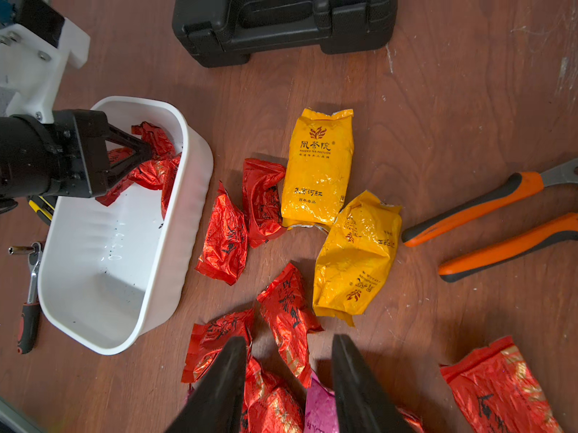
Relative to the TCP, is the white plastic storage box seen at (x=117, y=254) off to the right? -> No.
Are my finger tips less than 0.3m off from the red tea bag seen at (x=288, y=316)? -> Yes.
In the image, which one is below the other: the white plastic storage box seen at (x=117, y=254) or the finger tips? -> The finger tips.
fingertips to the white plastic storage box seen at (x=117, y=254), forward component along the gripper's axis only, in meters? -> 0.205m.
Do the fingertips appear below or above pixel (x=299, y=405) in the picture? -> Above.
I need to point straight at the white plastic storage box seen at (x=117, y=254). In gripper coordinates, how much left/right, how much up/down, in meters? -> 0.235m left and 0.105m down.
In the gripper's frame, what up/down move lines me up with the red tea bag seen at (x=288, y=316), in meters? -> 0.074m down.
